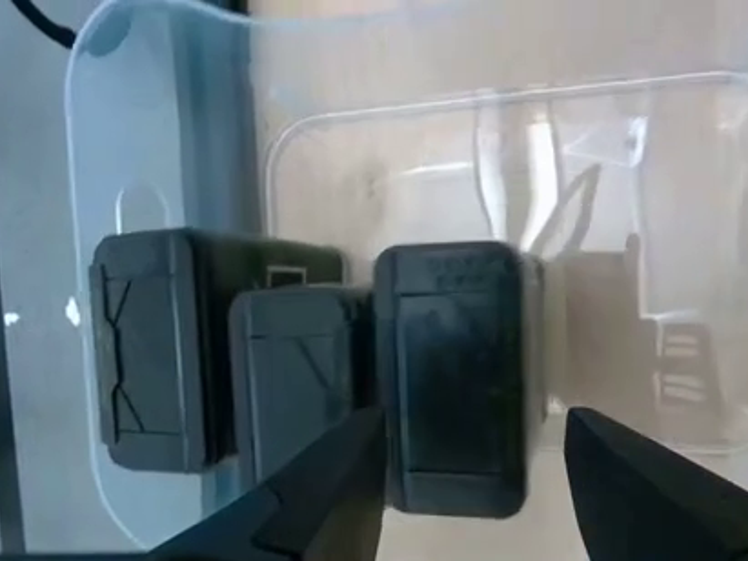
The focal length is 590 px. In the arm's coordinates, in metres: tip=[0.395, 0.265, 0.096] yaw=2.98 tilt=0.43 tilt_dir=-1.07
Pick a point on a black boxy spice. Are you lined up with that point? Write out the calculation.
Black boxy spice: at (455, 372)
Where the gripper would land: (487, 430)
Gap right in the image ≈ -0.007 m
Gap up in the image ≈ 0.012 m
Image right, in the arm's axes = (cos(yaw), sin(yaw)) = (cos(2.98), sin(2.98)) = (-0.987, 0.161)
Image up, in the arm's axes = (-sin(yaw), cos(yaw)) = (-0.161, -0.987)
Move = gap right × image right + gap up × image up = -0.007 × (-0.987, 0.161) + 0.012 × (-0.161, -0.987) = (0.005, -0.013) m
New position = tip + move = (0.395, 0.265) + (0.005, -0.013) = (0.400, 0.252) m
Length of the move = √(0.005² + (-0.013)²) = 0.014 m
Lined up (within 0.02 m)? 0.014 < 0.02, so yes
